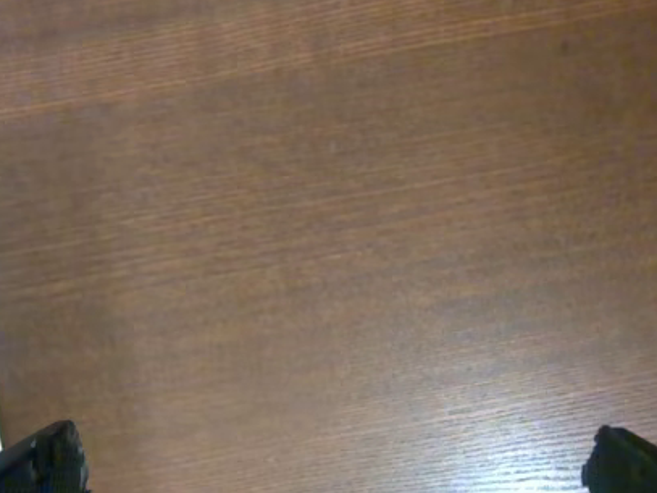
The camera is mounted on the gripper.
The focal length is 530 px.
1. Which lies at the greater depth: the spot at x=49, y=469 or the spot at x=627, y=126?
The spot at x=627, y=126
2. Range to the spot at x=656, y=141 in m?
Around 0.298 m
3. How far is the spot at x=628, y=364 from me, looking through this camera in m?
Around 0.299 m
